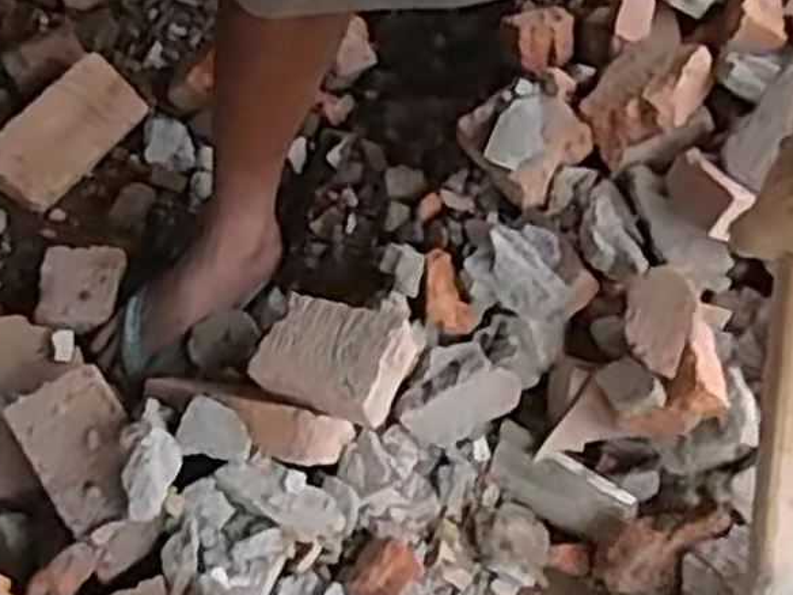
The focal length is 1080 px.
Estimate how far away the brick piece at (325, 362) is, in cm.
93.7
